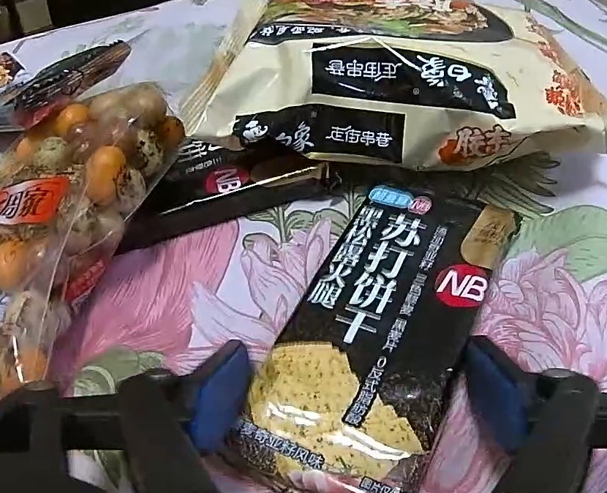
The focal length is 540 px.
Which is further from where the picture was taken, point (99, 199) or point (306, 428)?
point (99, 199)

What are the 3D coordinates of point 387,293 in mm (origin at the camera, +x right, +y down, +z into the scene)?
(23, 13, 149)

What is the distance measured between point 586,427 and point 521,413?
2.3cm

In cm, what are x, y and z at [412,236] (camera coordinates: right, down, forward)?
(3.3, -0.3, 16.2)

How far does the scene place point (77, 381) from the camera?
0.16 m

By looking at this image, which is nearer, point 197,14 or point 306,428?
point 306,428

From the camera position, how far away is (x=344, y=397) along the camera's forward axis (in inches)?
5.08

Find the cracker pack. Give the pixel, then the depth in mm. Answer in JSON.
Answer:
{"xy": [379, 336], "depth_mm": 140}

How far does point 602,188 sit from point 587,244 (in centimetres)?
3.6

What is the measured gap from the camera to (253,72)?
191mm

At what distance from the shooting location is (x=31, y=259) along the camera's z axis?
0.16m

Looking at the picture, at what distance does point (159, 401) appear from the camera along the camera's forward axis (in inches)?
3.51

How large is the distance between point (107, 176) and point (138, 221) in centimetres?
3.1

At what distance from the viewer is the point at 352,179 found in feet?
0.70

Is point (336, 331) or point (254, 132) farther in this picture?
point (254, 132)

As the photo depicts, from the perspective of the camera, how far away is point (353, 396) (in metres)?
0.13

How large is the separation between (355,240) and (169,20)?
29.1 cm

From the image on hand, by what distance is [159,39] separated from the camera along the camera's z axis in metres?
0.33

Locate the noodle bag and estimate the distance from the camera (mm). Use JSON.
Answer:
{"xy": [409, 80], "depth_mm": 182}
